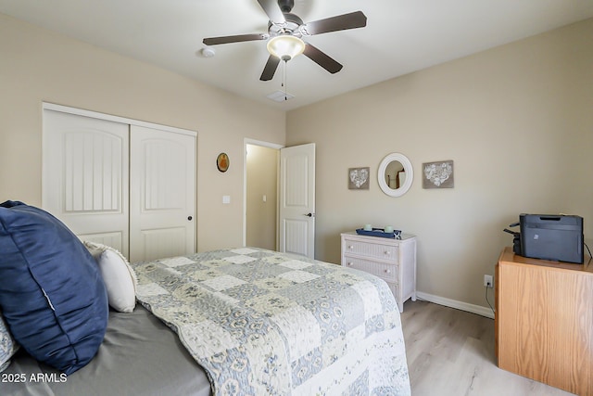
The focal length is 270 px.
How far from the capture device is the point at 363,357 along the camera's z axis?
132cm

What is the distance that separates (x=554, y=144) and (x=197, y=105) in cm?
366

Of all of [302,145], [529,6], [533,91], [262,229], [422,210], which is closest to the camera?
[529,6]

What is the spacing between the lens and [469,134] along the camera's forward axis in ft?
8.99

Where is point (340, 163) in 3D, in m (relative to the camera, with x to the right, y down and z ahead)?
(0.62, -0.48, 3.81)

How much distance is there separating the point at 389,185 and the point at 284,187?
1686mm

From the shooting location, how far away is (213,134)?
352cm

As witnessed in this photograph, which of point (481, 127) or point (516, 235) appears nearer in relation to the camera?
point (516, 235)

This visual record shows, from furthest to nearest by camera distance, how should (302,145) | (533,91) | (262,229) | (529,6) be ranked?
(262,229)
(302,145)
(533,91)
(529,6)

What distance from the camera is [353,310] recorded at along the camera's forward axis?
1299mm

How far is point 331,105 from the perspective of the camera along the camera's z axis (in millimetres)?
3893

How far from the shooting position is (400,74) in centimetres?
314

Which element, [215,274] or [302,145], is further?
[302,145]

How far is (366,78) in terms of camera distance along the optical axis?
3.23m

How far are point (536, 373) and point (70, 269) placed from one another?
2.54 m

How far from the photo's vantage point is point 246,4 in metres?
2.00

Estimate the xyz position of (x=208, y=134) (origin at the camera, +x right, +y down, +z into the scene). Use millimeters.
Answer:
(-1126, -810, 3473)

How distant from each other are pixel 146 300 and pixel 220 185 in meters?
2.49

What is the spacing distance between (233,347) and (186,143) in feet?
9.45

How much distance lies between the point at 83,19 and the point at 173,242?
2228 mm

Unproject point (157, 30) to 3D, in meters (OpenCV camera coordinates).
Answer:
(-1.20, -1.46, 2.34)

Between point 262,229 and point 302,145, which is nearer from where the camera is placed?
point 302,145

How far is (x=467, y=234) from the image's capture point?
9.02 feet
